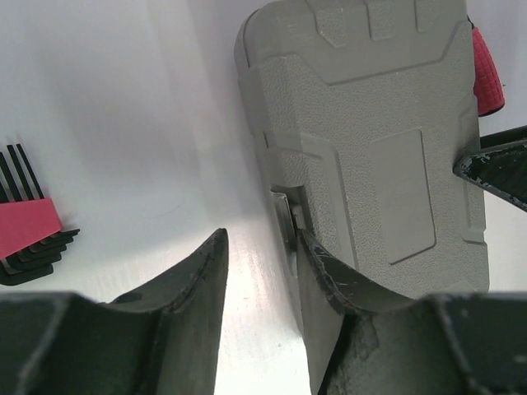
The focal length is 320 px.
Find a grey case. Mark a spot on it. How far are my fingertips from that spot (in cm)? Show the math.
Where the fingertips would meet: pixel (261, 238), depth: about 14.9 cm
Grey case: pixel (356, 86), depth: about 15.3 cm
Ahead = object depth - fingertip depth = 15.3 - 14.9 = 0.4 cm
Right of the fingertips: about 4.5 cm
Down from the fingertips: about -7.2 cm
Total distance = sqrt(ahead^2 + right^2 + down^2) = sqrt(0.4^2 + 4.5^2 + (-7.2)^2) = 8.5 cm
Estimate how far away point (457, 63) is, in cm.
17.1
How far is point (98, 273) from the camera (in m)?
0.163
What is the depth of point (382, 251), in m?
0.171
